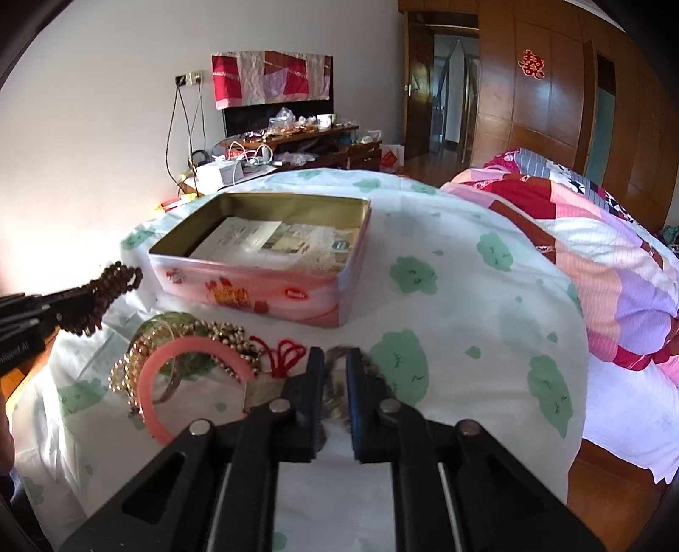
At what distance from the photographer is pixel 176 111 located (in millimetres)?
996

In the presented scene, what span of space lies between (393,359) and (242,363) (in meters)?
0.102

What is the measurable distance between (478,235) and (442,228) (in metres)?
0.049

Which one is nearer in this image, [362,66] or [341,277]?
[341,277]

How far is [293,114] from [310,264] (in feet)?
5.443

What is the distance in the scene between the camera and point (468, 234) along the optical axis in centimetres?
29.3

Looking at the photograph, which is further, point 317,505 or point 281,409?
point 317,505

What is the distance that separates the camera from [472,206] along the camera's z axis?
13.63 inches

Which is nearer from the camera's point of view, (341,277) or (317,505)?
(317,505)

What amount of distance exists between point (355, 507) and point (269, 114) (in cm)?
177.1

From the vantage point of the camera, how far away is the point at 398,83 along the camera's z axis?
2.201 metres

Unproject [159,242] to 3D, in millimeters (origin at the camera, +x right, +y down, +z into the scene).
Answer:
(-177, -48, 222)

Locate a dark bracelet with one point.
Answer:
(338, 357)

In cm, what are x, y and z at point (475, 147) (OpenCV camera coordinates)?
(163.0, -160.5, 230.8)

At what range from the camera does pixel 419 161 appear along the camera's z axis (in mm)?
3028

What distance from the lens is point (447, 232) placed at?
30.0 cm

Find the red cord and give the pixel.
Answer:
(289, 355)

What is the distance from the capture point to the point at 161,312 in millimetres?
210

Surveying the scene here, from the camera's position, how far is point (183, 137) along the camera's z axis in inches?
44.06
